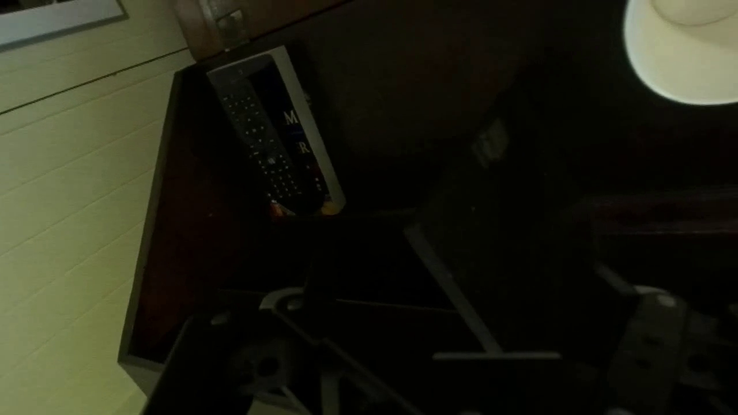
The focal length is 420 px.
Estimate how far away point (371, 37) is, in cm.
39.7
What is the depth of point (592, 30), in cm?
31.4
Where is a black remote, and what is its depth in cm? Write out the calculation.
Position in the image: (263, 132)
Opposite edges: (245, 59), (316, 214)
Apparent span = √((316 - 245)² + (214 - 59)²) = 170 px
Physical span ≈ 18.5 cm
Depth = focal length × physical span / apparent span = 420 × 18.5 / 170 = 45.7 cm
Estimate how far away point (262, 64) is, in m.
0.44
